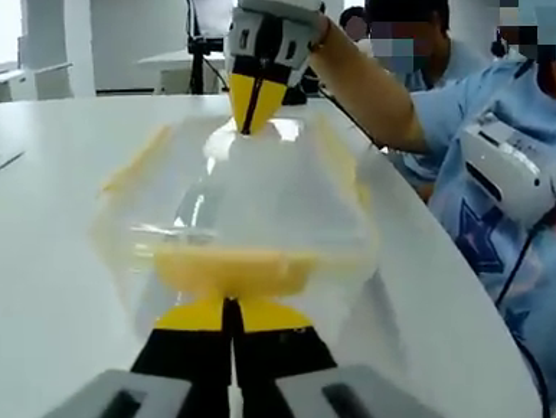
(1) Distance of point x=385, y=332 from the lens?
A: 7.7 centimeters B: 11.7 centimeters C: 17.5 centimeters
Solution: C
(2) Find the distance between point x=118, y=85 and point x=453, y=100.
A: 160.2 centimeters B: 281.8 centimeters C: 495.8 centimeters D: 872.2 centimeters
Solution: C
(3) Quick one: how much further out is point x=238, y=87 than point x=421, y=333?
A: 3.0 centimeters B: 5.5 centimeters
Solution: B
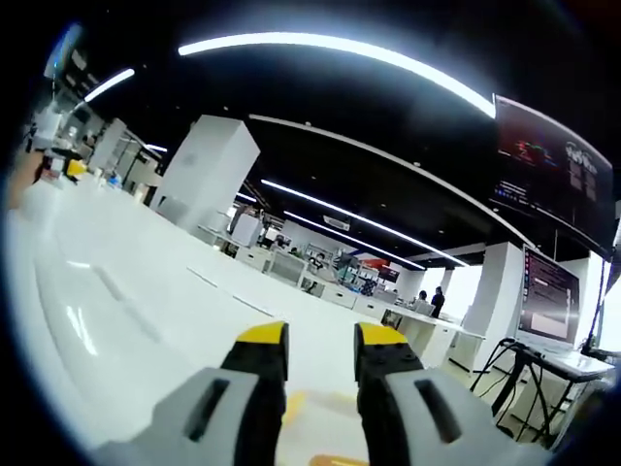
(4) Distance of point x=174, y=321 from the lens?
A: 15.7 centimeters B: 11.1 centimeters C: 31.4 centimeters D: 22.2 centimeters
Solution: D
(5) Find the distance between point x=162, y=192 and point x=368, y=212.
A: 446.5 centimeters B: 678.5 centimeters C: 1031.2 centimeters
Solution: A
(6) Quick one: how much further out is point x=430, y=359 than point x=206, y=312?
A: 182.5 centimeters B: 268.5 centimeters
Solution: A
